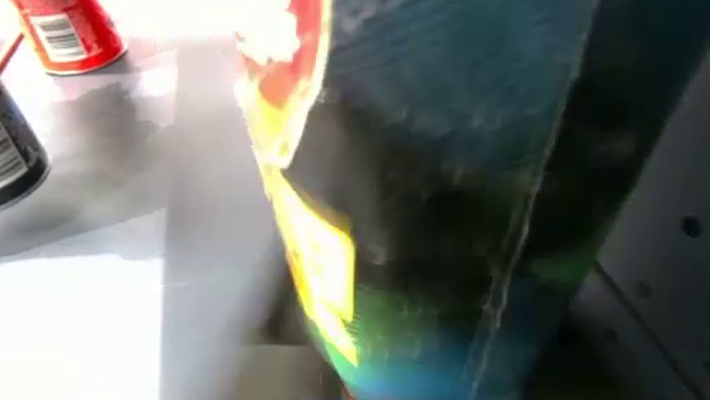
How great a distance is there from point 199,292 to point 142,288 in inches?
1.20

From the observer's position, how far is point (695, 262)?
11.7 cm

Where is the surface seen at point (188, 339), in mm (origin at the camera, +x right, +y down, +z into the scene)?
(-78, 65, 218)

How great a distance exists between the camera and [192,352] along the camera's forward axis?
0.701ft

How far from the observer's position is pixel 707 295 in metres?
0.12

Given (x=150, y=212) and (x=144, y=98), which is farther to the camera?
(x=144, y=98)

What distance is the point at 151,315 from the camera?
0.23 metres

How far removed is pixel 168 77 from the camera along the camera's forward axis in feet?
1.30

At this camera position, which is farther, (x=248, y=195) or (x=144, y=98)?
(x=144, y=98)

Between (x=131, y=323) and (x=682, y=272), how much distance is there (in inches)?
8.88

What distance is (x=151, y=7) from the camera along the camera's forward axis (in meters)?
0.50

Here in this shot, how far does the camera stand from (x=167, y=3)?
50.2 cm

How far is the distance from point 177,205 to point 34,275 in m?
0.08

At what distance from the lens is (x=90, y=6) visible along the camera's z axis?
36.2 cm

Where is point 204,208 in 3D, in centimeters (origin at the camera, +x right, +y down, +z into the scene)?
(-9.1, 0.5, 28.3)

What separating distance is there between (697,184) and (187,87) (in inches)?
14.17

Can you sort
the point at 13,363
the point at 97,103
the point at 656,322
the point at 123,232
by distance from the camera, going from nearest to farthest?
the point at 656,322 → the point at 13,363 → the point at 123,232 → the point at 97,103

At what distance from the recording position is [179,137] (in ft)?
1.11

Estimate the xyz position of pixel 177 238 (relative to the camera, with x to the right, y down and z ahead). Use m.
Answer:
(-0.100, 0.022, 0.266)

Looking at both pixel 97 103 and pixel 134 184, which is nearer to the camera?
pixel 134 184

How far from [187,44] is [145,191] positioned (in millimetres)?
195

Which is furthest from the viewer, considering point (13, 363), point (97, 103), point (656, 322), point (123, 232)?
point (97, 103)

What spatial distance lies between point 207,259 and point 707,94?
226 millimetres
